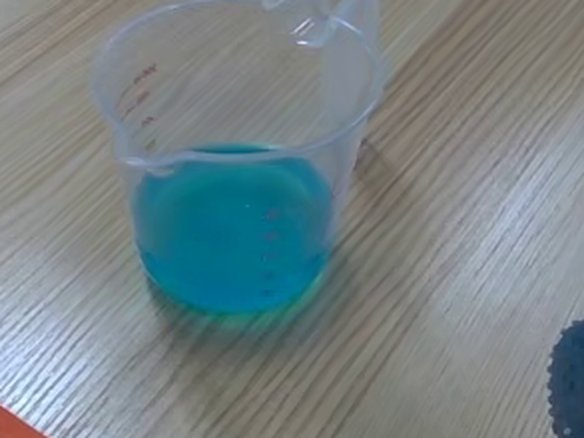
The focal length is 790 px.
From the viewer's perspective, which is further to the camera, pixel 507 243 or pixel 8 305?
pixel 507 243

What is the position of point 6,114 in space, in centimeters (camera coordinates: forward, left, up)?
(37.1, 13.7, 5.1)

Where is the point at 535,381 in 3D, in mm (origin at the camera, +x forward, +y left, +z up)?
(271, -81, -55)

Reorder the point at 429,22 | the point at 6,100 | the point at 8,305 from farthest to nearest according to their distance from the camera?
1. the point at 429,22
2. the point at 6,100
3. the point at 8,305

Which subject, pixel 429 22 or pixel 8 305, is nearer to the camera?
pixel 8 305

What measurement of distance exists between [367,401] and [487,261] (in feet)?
0.265

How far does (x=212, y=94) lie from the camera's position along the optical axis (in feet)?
1.007

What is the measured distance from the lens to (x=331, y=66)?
285mm

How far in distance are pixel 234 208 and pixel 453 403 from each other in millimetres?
98

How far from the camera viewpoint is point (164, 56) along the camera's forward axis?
0.942 feet

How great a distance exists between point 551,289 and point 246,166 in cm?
13.4

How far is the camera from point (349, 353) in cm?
27.6

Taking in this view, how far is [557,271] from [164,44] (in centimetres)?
16.7

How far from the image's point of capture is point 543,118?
0.375 meters

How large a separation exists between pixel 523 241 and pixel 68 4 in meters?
0.279

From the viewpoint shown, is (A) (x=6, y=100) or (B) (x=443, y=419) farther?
(A) (x=6, y=100)

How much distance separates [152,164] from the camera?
235 millimetres

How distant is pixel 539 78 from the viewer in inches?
15.65

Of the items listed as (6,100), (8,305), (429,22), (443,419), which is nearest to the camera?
(443,419)

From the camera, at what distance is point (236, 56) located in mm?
296

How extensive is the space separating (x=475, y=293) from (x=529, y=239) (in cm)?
3.8

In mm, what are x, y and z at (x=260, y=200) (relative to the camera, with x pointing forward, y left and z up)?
(245, 10, 5)

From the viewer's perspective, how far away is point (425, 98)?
0.384m
